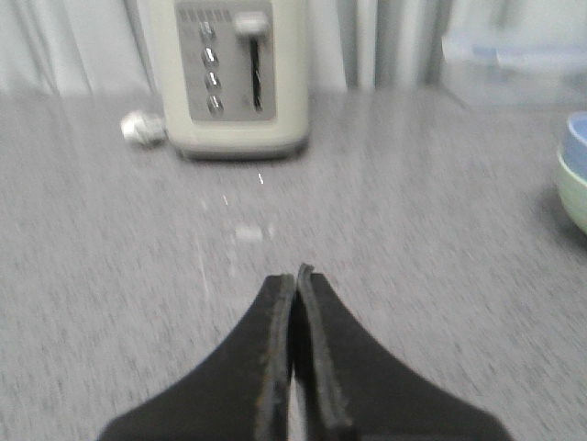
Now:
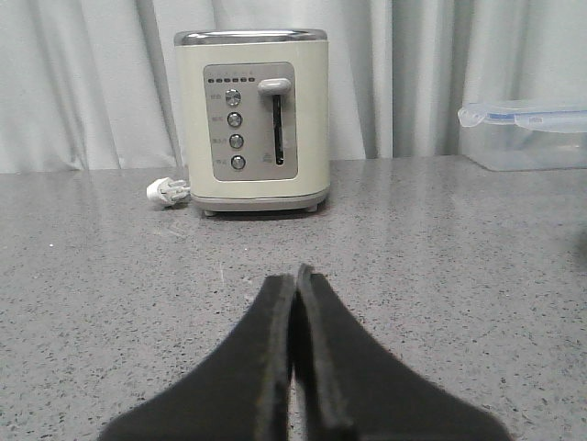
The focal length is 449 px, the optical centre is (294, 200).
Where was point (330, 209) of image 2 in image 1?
[309, 154]
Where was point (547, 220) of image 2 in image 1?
[517, 171]
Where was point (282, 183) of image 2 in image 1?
[260, 129]
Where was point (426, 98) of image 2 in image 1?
[413, 25]
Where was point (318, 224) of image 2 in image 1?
[297, 173]
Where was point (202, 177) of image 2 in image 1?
[178, 119]
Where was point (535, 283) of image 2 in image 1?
[496, 244]
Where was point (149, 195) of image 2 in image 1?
[126, 134]
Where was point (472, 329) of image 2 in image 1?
[435, 294]
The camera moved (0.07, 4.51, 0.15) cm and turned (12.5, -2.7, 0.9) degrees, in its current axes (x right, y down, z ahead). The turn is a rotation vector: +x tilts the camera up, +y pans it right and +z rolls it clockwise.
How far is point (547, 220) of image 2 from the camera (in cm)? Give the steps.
Same point in image 1: (517, 171)
Lens distortion: small
Corrected for the turn = (517, 171) rotated by (-12.5, 2.7, -0.9) degrees = (547, 266)
Parallax in y = 266 - 220 = 46 px
Pixels from centre = 266 - 200 = 66 px
Depth = (focal length · move down - pixels from centre · move ahead) / parallax = (449 · 4.51 - 66 · 0.15) / 46 = (2024.99 - 9.9) / 46 = 2015.09 / 46 = 43.8 cm
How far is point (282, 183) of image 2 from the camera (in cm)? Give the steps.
Same point in image 1: (260, 129)
Lens distortion: small
Corrected for the turn = (260, 129) rotated by (-12.5, 2.7, -0.9) degrees = (281, 228)
Parallax in y = 228 - 183 = 45 px
Pixels from centre = 228 - 200 = 28 px
Depth = (focal length · move down - pixels from centre · move ahead) / parallax = (449 · 4.51 - 28 · 0.15) / 45 = (2024.99 - 4.2) / 45 = 2020.79 / 45 = 44.9 cm
